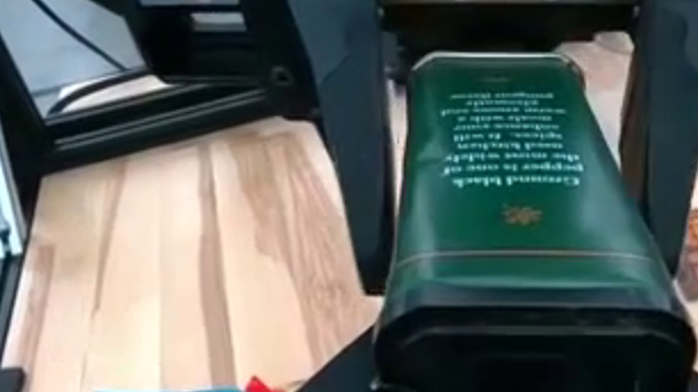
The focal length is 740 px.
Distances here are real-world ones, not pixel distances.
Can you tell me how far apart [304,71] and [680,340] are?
120 mm

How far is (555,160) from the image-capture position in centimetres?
9.3

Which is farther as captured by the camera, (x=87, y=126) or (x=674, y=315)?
(x=87, y=126)

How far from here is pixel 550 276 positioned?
0.071 meters

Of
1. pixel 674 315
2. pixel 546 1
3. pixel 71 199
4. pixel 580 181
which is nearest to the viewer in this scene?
pixel 674 315

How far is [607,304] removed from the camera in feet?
0.219

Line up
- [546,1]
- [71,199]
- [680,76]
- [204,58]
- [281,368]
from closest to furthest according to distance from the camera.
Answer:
[680,76]
[546,1]
[204,58]
[281,368]
[71,199]

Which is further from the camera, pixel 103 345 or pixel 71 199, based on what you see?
pixel 71 199

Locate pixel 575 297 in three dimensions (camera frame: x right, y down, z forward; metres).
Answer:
(0.021, 0.010, 0.068)

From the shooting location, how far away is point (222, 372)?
437mm

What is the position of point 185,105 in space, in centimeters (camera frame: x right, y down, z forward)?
(-14.5, -8.1, 69.7)

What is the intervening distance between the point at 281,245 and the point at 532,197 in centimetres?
44.8

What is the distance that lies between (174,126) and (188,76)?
48.6 cm

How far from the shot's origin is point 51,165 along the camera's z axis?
66.8 cm

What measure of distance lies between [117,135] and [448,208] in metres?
0.624

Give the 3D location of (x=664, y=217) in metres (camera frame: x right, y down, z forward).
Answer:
(0.050, 0.003, 0.112)

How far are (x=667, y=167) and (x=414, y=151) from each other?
45 millimetres

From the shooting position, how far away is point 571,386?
0.226 feet

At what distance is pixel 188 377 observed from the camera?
1.447ft

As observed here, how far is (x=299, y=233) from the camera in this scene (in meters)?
0.533

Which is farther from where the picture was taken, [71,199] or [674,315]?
[71,199]

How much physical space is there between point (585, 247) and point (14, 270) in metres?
0.556

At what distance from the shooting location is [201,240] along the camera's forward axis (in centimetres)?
55.0
